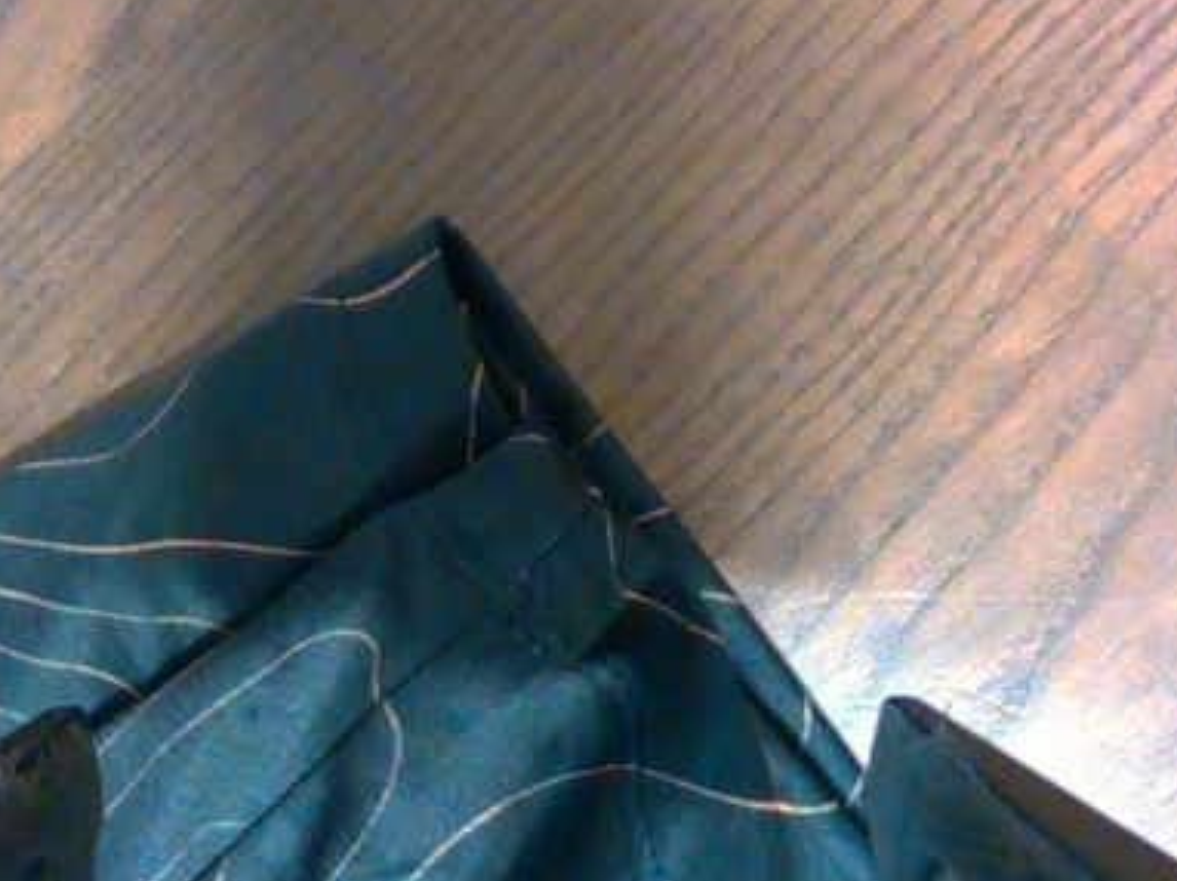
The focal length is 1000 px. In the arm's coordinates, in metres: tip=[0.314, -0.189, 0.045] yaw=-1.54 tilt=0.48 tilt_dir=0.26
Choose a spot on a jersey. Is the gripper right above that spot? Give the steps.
Jersey: pixel (457, 580)
Where the gripper would land: (511, 688)
Gap right in the picture ≈ -0.008 m
Gap up in the picture ≈ 0.014 m
Picture right, in the arm's axes = (cos(yaw), sin(yaw)) = (cos(-1.54), sin(-1.54)) = (0.031, -1.000)
Picture up, in the arm's axes = (-sin(yaw), cos(yaw)) = (1.000, 0.031)
Move = gap right · picture right + gap up · picture up = -0.008 · (0.031, -1.000) + 0.014 · (1.000, 0.031) = (0.014, 0.008) m
Target = tip + move = (0.314, -0.189) + (0.014, 0.008) = (0.328, -0.181) m
Distance to move = √(0.014² + 0.008²) = 0.016 m
Lined up (within 0.02 m)? 0.016 < 0.02, so yes
